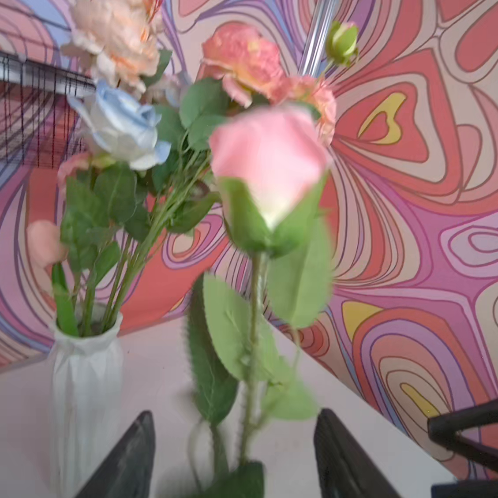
### Does the white vase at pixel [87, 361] lie left or right of the jaws? Format: JSON
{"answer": "left"}

### Give the along-axis distance from the fingertip plane to the white vase. [centimetres] Format: JSON
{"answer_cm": 16.6}

